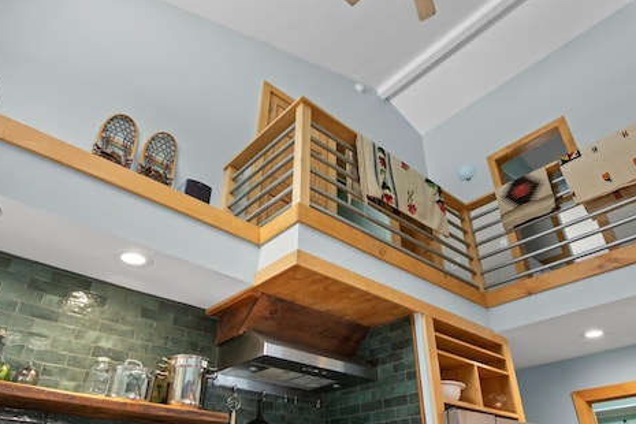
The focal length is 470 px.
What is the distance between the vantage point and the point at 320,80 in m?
5.34

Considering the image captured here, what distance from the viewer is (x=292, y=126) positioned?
333 cm

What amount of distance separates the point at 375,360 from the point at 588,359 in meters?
2.21

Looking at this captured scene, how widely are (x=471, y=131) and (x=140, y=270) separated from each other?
4409mm

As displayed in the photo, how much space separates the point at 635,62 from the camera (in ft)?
14.7

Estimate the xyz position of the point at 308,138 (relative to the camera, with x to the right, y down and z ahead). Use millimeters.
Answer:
(-62, -493, 3155)

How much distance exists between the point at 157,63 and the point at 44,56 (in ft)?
2.79

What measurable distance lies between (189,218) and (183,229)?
73mm

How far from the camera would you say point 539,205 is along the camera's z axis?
13.0 feet

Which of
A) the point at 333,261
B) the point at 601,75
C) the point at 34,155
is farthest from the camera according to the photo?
the point at 601,75

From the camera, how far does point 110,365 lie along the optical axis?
2.80m

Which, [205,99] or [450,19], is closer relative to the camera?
[205,99]

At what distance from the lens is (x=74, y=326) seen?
2797 millimetres

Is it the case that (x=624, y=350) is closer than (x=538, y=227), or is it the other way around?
(x=624, y=350)

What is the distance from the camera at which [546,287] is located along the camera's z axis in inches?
140

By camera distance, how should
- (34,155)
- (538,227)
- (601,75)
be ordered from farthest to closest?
(538,227), (601,75), (34,155)

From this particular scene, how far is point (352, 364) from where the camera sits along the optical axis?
323 cm

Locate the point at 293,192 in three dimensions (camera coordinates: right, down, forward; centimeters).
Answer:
(-15, -12, 291)

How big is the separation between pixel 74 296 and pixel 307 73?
3.38m

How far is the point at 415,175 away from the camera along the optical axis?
153 inches

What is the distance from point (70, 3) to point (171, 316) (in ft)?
7.94

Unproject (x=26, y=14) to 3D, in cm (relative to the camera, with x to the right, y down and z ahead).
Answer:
(-198, -135, 323)

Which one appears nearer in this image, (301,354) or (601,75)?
(301,354)
